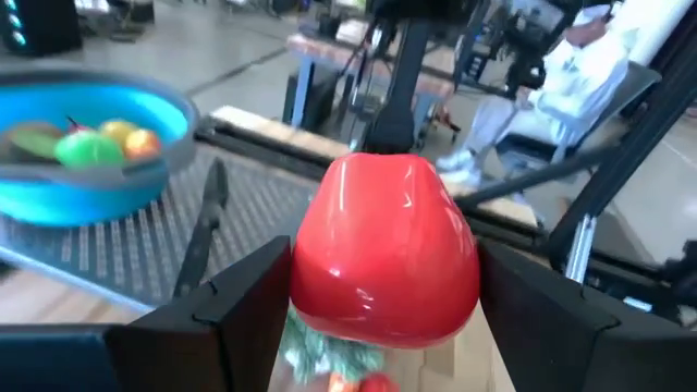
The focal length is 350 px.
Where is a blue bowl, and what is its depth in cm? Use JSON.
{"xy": [51, 195], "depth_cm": 25.3}
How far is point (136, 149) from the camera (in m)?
0.317
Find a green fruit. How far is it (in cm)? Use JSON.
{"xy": [85, 150], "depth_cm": 27.6}
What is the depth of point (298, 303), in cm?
9.5
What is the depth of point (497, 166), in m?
2.088
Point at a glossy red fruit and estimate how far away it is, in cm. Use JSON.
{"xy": [386, 276], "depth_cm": 8.5}
